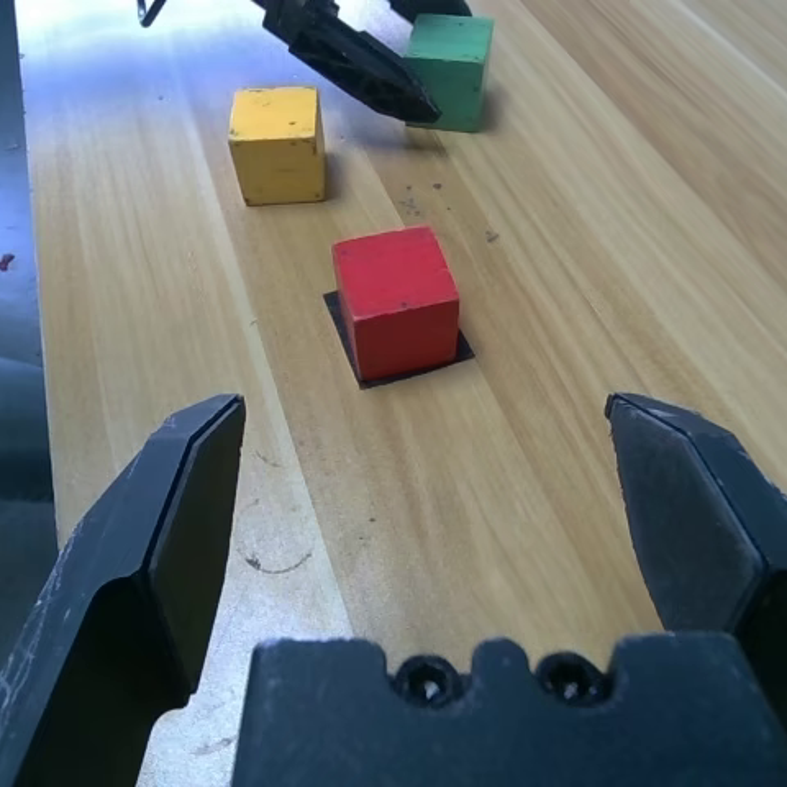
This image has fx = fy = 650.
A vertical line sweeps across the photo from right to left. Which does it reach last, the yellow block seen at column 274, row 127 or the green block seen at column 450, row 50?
the yellow block

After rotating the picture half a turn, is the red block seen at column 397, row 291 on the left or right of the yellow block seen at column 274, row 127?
left

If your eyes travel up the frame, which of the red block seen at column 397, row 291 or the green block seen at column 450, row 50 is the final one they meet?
the green block

